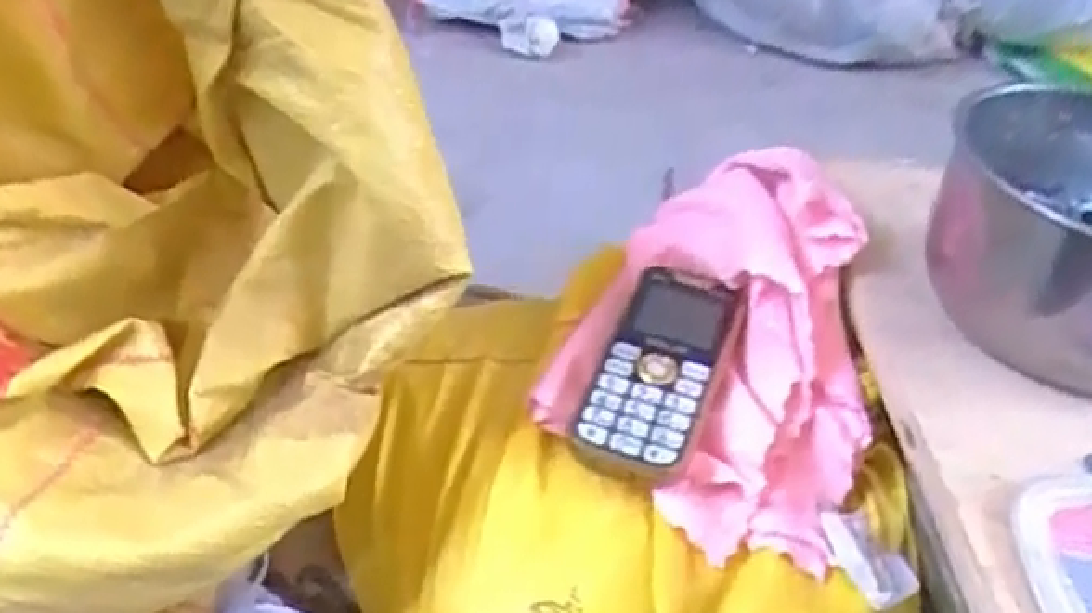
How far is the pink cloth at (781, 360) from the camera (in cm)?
54.2
